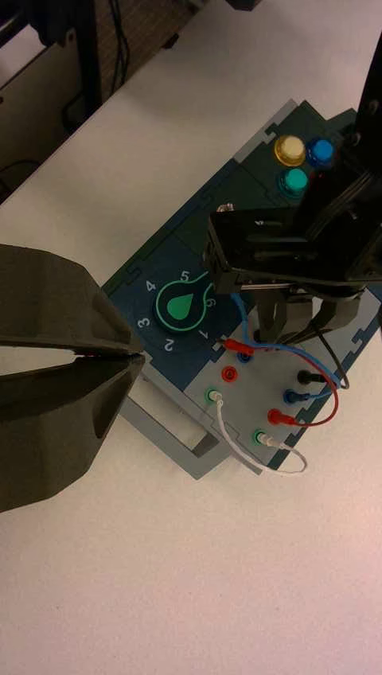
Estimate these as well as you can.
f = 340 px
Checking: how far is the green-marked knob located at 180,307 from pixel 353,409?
Roughly 0.27 m.
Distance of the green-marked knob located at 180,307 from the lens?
Roughly 0.27 m.
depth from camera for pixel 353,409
Roughly 0.41 m.
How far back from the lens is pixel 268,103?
Roughly 0.44 m.
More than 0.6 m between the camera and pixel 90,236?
No.
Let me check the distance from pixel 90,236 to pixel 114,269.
Roughly 0.04 m.
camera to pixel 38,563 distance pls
Roughly 0.32 m.
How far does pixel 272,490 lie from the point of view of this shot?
Roughly 0.38 m.
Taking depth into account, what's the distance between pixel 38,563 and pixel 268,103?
Roughly 0.59 m.
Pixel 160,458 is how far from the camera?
Roughly 0.36 m.
